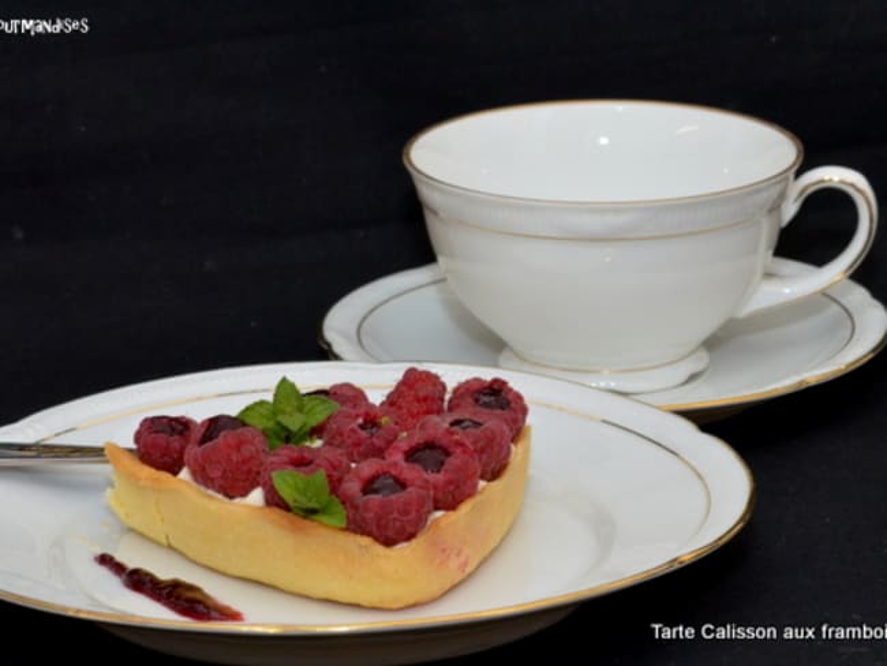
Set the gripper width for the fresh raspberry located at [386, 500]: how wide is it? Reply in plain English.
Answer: Around 1.9 centimetres across.
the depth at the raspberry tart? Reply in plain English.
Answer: 52.8 centimetres from the camera.
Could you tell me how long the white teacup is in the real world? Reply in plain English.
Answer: Somewhere around 11.1 centimetres.
